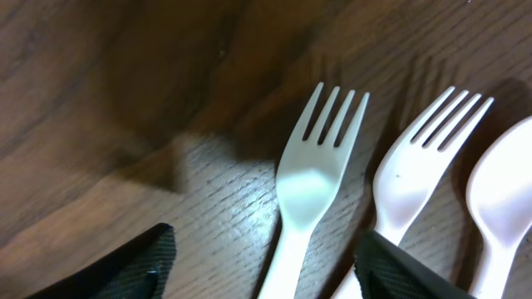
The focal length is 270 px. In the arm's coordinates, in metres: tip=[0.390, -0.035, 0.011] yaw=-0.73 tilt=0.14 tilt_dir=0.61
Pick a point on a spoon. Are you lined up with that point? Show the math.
Spoon: pixel (499, 183)
Spot straight below the gripper: (261, 214)
Offset right in the image ≈ 0.095 m
Offset up in the image ≈ 0.017 m
Image right, in the arm's axes = (cos(yaw), sin(yaw)) = (cos(-0.73), sin(-0.73)) = (0.745, -0.667)
Image up, in the arm's axes = (-sin(yaw), cos(yaw)) = (0.667, 0.745)
Move = offset right × image right + offset up × image up = 0.095 × (0.745, -0.667) + 0.017 × (0.667, 0.745) = (0.082, -0.051) m
Goal = tip + move = (0.390, -0.035) + (0.082, -0.051) = (0.472, -0.086) m
Distance to move = √(0.082² + (-0.051)²) = 0.097 m
Lined up (within 0.02 m)? 0.097 ≥ 0.02, so no
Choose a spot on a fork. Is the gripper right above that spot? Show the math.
Fork: pixel (312, 164)
Spot straight below the gripper: (261, 214)
Offset right in the image ≈ 0.020 m
Offset up in the image ≈ 0.024 m
Image right, in the arm's axes = (cos(yaw), sin(yaw)) = (cos(-0.73), sin(-0.73)) = (0.745, -0.667)
Image up, in the arm's axes = (-sin(yaw), cos(yaw)) = (0.667, 0.745)
Move = offset right × image right + offset up × image up = 0.020 × (0.745, -0.667) + 0.024 × (0.667, 0.745) = (0.031, 0.005) m
Goal = tip + move = (0.390, -0.035) + (0.031, 0.005) = (0.421, -0.030) m
Distance to move = √(0.031² + 0.005²) = 0.031 m
Lined up (within 0.02 m)? 0.031 ≥ 0.02, so no
